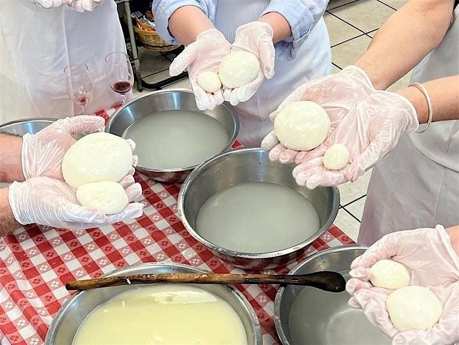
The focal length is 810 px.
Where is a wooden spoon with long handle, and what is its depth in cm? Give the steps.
Location: (212, 277)
Edges: (65, 284), (343, 280)
Size in the image = sqrt((343 - 65)^2 + (284 - 280)^2) = 278 px
Real size ≈ 45.2 cm
Depth = focal length * real size / size in the image = 810 * 45.2 / 278 = 131.7 cm
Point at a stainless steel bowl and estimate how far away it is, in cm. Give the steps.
Location: (100, 295)
Edges: (58, 312), (245, 298)
Size in the image = sqrt((245 - 58)^2 + (312 - 298)^2) = 188 px
Real size ≈ 31.1 cm
Depth = focal length * real size / size in the image = 810 * 31.1 / 188 = 134.0 cm
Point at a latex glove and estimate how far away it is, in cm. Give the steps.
Location: (65, 204)
Edges: (10, 202), (142, 208)
Size in the image = sqrt((142 - 10)^2 + (208 - 202)^2) = 132 px
Real size ≈ 22.0 cm
Depth = focal length * real size / size in the image = 810 * 22.0 / 132 = 135.0 cm
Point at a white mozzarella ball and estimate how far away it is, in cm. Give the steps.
Location: (96, 159)
Edges: (62, 169), (131, 150)
Size in the image = sqrt((131 - 62)^2 + (169 - 150)^2) = 72 px
Real size ≈ 12.5 cm
Depth = focal length * real size / size in the image = 810 * 12.5 / 72 = 140.6 cm
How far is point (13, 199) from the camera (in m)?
1.35
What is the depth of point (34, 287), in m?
1.43
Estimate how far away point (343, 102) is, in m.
1.45
